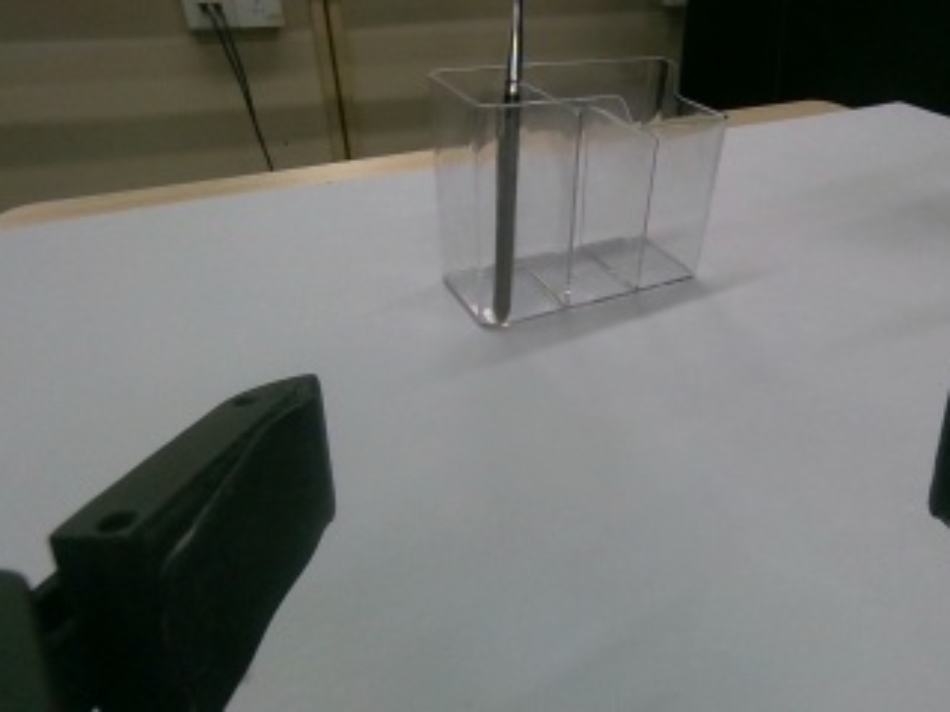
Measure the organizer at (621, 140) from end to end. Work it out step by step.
Real size ≈ 13.2 cm
Edges: (437, 199), (712, 181)
Apparent size = √((712 - 437)² + (199 - 181)²) = 276 px
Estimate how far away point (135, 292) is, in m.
0.307
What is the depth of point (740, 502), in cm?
22.0
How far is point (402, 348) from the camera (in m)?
0.281
